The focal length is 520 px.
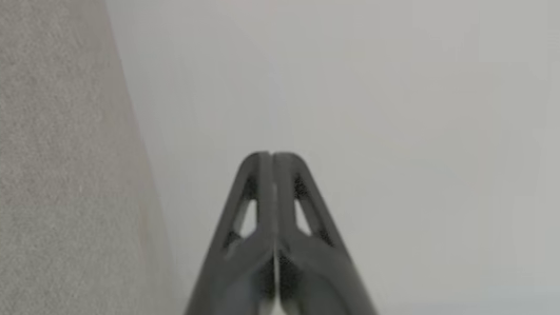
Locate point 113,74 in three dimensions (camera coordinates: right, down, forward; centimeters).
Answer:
(-12.7, -6.4, 39.3)

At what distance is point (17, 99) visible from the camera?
254 mm

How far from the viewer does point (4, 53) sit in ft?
0.800

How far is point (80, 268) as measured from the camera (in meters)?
0.315

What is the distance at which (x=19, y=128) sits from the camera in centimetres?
25.5

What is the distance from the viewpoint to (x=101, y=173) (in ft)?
1.153

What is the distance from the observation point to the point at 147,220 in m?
0.452

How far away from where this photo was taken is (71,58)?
1.023ft

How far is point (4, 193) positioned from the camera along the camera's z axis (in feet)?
0.795

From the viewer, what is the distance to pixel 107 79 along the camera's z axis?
37.9cm
